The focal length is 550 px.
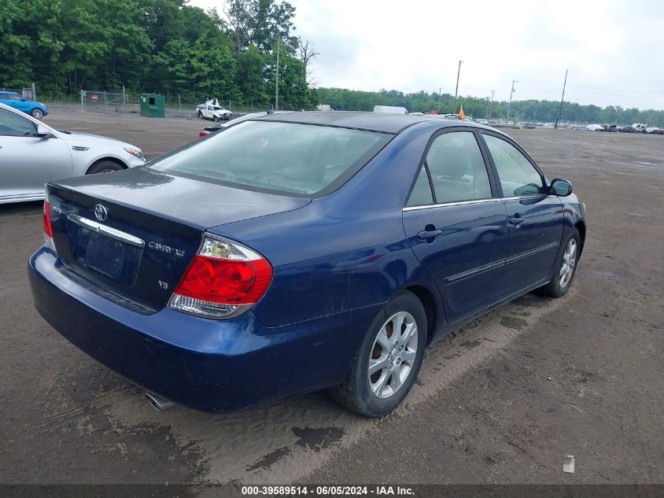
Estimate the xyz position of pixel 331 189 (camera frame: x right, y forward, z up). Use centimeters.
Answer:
(0, 275, 29)

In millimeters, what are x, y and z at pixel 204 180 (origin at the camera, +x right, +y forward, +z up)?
(-688, 2986, 370)

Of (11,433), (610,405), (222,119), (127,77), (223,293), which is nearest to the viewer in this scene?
(223,293)

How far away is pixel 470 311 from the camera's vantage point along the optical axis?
11.8ft

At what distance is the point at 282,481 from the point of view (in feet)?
8.16

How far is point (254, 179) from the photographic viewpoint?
3.04m

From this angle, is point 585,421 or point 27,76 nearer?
point 585,421

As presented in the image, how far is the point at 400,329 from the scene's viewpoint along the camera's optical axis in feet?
9.83

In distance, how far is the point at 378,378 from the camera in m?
3.00

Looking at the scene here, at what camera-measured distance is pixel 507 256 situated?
3.85 m

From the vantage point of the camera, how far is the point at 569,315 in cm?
482

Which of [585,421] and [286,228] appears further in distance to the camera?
[585,421]

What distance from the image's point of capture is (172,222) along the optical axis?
2330 millimetres

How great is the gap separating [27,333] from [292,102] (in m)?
74.9

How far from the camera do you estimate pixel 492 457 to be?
9.04 ft

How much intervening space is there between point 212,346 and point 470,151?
7.77ft

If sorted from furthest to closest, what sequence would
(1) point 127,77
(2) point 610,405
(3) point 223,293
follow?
1. (1) point 127,77
2. (2) point 610,405
3. (3) point 223,293

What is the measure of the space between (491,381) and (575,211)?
227 cm

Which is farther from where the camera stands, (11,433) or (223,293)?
(11,433)

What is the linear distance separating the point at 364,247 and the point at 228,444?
3.89ft

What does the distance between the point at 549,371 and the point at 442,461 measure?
1.41m

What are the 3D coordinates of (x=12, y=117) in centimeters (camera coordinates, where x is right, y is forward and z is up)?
(-409, 706, 168)

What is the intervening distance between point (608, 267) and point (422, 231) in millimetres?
4448
